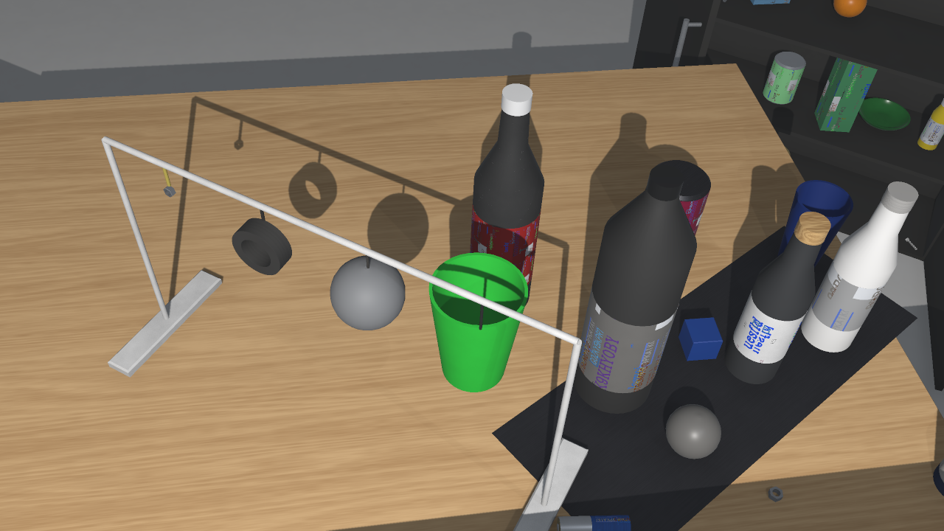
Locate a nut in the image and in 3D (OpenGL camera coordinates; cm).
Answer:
(774, 497), at (31.1, -23.8, -90.4)

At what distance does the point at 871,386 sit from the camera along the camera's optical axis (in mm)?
1011

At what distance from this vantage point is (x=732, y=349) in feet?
3.287

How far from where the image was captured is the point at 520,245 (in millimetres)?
974

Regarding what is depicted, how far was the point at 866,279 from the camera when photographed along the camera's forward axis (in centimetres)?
94.9

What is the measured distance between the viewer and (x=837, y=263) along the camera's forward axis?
3.184 ft

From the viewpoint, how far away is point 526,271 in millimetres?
1016

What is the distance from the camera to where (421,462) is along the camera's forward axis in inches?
36.37

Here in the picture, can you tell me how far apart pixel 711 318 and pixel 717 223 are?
203 mm

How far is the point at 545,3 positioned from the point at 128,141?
194.2 cm

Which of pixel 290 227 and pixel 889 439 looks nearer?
pixel 889 439

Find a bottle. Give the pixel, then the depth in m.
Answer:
[509,189], 0.916 m

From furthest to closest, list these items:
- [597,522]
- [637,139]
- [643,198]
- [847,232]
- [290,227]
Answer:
[847,232] > [637,139] > [290,227] > [597,522] > [643,198]

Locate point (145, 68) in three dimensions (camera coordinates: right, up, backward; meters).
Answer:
(-0.957, 0.576, -2.584)

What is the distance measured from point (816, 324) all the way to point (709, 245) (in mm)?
183

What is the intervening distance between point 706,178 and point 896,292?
4.159ft

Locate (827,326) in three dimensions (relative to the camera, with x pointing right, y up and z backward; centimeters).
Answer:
(41.0, -7.0, -101.7)

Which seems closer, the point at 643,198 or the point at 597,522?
the point at 643,198

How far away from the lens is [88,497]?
34.74 inches
